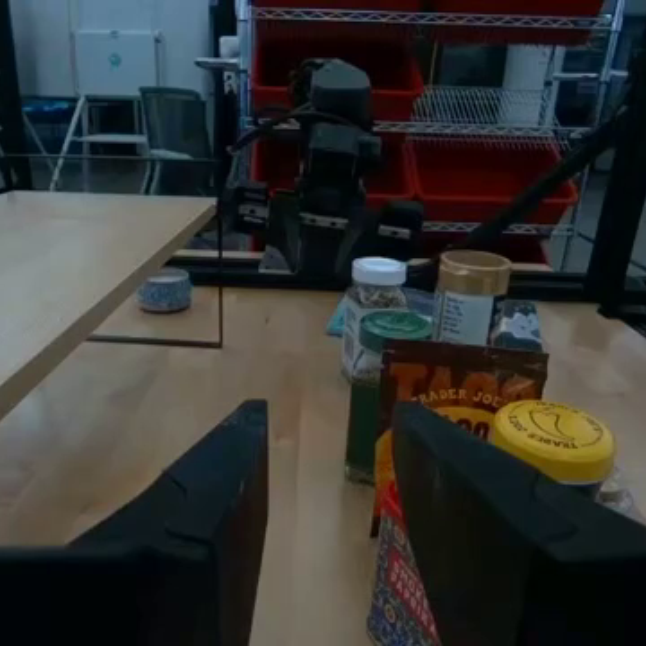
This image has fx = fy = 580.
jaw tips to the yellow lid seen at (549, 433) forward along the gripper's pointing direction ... 11.3 cm
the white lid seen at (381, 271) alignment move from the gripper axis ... 6.6 cm right, then 6.2 cm down
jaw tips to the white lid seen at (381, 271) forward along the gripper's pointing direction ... 36.0 cm
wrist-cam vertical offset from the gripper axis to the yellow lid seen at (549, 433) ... 6.7 cm down
